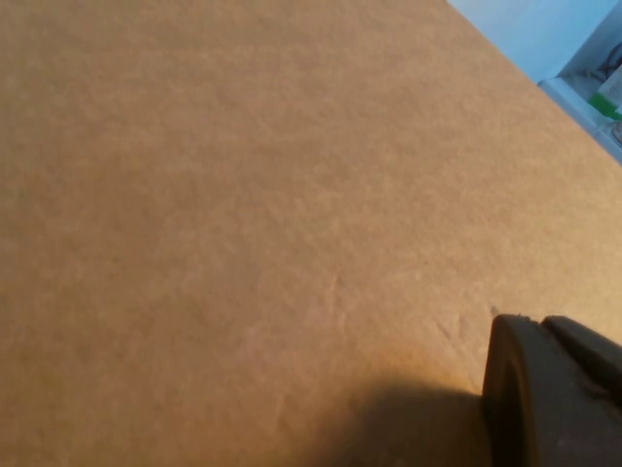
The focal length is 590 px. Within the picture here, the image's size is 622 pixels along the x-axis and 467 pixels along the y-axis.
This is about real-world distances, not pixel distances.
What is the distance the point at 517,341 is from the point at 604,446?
0.097 feet

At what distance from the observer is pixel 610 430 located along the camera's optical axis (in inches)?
3.02

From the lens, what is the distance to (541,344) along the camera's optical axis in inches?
3.96

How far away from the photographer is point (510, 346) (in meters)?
0.10

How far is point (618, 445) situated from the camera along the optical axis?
0.238 ft

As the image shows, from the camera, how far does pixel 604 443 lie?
0.240 feet

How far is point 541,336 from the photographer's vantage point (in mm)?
104

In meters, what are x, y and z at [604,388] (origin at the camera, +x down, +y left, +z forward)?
(0.022, -0.045, 0.088)

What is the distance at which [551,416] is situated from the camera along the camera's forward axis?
0.264ft

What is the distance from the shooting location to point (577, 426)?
0.251ft

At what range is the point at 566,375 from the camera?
9.1 centimetres

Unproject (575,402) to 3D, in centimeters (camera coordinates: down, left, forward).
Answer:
(2.3, -3.8, 8.4)

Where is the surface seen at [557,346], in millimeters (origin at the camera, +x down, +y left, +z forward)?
(18, -43, 101)
